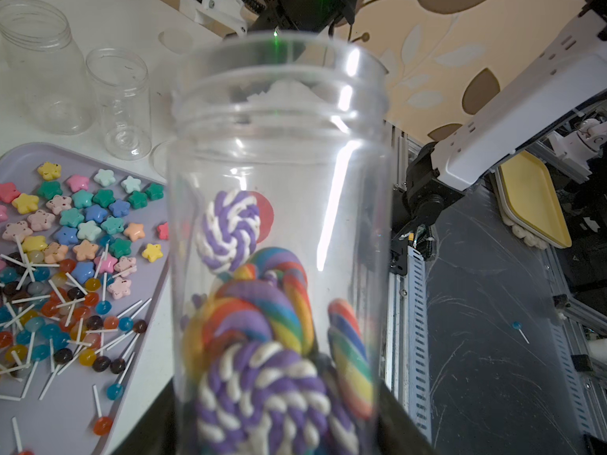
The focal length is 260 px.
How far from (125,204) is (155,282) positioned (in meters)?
0.102

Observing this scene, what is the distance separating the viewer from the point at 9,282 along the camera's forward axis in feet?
0.776

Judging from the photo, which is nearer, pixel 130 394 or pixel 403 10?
pixel 130 394

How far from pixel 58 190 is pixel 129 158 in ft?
0.316

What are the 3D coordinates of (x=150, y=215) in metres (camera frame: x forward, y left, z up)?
(0.334, 0.207, 0.015)

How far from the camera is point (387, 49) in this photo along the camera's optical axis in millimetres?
596

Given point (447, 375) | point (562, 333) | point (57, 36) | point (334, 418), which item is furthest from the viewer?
point (562, 333)

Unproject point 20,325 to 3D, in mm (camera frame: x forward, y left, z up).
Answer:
(227, 272, -88)

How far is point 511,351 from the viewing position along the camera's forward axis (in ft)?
1.746

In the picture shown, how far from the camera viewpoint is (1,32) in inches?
9.22

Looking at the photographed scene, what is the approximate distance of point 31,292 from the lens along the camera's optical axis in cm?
24.1

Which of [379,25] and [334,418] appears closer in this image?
[334,418]

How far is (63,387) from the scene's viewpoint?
0.760ft

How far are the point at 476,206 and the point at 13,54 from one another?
0.878 meters

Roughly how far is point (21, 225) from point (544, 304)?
0.941m

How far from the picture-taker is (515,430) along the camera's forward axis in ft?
1.500

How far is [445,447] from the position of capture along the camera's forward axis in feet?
1.274

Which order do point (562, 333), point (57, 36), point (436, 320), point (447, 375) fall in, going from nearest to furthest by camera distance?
1. point (57, 36)
2. point (447, 375)
3. point (436, 320)
4. point (562, 333)

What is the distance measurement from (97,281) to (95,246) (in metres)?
0.039

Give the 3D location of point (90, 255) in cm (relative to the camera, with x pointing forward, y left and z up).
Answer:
(27.6, 24.2, -3.0)

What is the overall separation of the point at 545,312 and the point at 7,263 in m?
0.927

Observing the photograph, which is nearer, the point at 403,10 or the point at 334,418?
the point at 334,418

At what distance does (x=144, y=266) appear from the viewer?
1.006 ft
